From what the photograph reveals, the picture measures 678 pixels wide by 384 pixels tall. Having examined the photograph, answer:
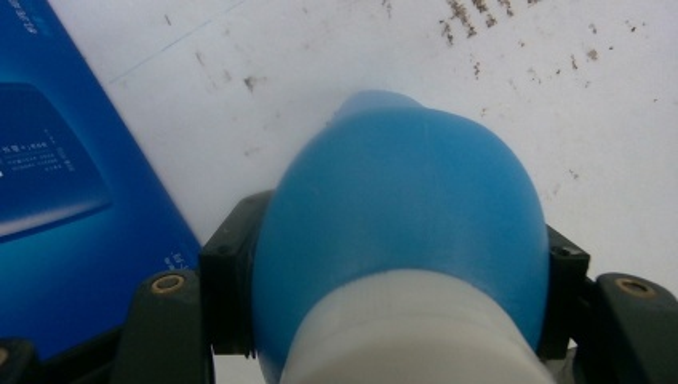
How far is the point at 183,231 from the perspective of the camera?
22.8 cm

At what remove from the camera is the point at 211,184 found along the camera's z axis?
0.744 ft

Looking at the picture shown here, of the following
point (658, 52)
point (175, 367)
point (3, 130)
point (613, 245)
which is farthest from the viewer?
point (613, 245)

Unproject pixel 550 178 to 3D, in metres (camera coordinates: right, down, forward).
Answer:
(0.130, -0.009, 0.213)

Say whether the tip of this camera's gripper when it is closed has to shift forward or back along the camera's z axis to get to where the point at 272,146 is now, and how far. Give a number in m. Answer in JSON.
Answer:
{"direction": "forward", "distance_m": 0.104}

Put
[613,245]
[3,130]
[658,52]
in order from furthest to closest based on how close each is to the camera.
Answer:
1. [613,245]
2. [658,52]
3. [3,130]

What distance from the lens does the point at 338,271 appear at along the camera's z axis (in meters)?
0.066

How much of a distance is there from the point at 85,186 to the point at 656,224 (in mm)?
329

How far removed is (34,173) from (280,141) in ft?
0.391

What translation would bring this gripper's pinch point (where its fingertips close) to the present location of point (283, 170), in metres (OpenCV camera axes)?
(-0.045, -0.021, 0.107)

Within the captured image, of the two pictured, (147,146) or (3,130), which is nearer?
(3,130)

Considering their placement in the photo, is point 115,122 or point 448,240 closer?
point 448,240

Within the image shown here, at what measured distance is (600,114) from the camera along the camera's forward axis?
201mm

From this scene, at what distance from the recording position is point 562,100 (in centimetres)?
20.0

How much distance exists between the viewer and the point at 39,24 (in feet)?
0.614

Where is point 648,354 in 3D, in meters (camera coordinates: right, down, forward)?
(0.047, 0.025, 0.052)

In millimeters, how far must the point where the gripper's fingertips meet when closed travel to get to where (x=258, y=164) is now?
127

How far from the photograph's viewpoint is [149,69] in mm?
209

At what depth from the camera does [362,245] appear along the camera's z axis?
0.067m

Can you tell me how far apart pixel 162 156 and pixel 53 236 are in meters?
0.089

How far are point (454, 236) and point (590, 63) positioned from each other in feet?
0.628

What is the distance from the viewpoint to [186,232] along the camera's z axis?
0.229 metres

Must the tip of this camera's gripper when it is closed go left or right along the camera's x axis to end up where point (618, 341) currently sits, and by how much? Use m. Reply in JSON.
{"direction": "right", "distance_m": 0.037}

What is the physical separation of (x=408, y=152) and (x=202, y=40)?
18.1cm

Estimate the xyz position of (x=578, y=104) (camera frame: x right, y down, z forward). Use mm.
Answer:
(139, -51, 200)

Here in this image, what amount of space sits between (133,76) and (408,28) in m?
0.167

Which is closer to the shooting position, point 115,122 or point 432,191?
point 432,191
